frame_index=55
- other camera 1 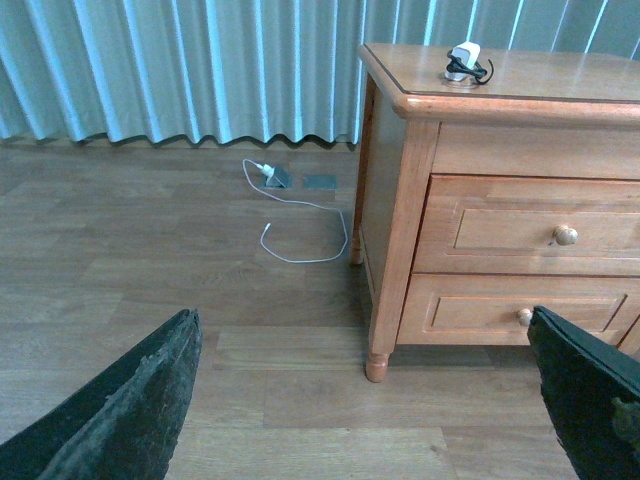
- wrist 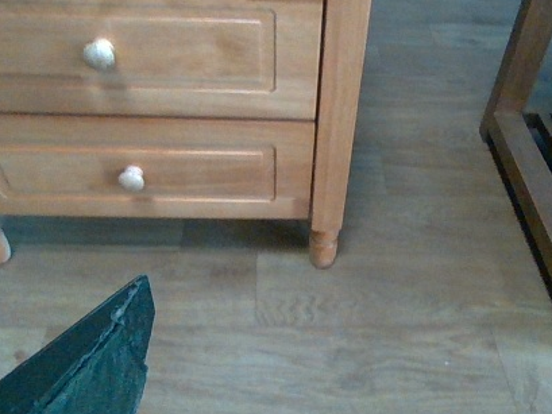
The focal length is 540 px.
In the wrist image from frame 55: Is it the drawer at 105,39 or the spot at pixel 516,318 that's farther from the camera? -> The spot at pixel 516,318
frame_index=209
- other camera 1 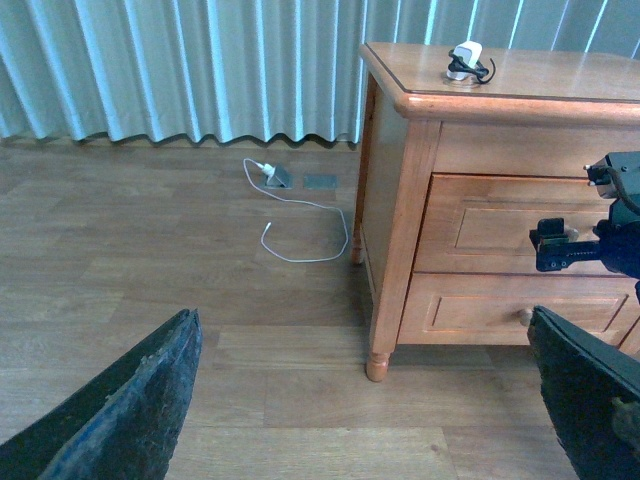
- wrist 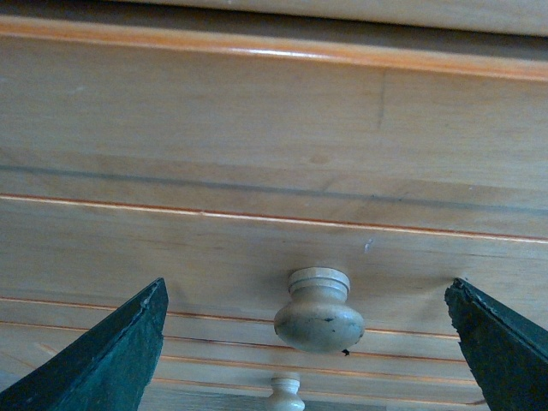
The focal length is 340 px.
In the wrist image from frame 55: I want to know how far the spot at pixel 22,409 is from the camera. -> Roughly 6.9 cm
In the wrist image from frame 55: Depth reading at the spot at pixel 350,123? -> Roughly 51.3 cm
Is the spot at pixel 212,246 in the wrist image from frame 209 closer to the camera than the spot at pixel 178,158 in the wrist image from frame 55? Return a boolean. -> True
